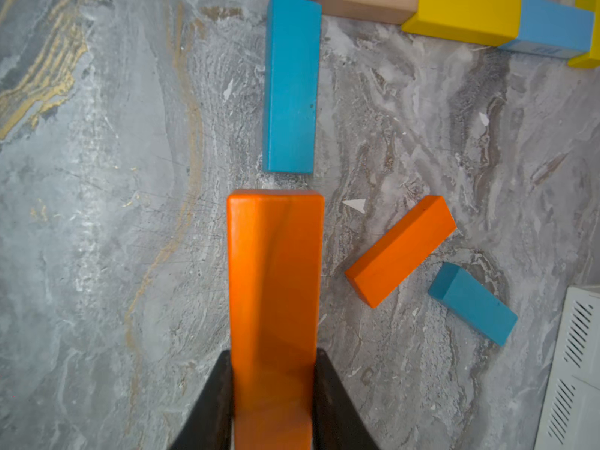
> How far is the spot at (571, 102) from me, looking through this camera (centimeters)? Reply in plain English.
In camera coordinates, the spot at (571, 102) has a depth of 25.8 cm.
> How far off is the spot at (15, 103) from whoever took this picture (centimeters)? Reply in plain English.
From the lens, the spot at (15, 103) is about 10.9 cm away.
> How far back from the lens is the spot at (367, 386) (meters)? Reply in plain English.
The spot at (367, 386) sits 0.215 m from the camera.
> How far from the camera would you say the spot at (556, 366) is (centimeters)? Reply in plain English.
Seen from the camera, the spot at (556, 366) lies at a depth of 30.2 cm.
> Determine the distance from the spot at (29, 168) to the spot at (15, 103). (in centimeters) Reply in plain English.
Straight-line distance, the spot at (29, 168) to the spot at (15, 103): 3.0 cm.
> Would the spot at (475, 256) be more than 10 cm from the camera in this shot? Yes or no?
yes
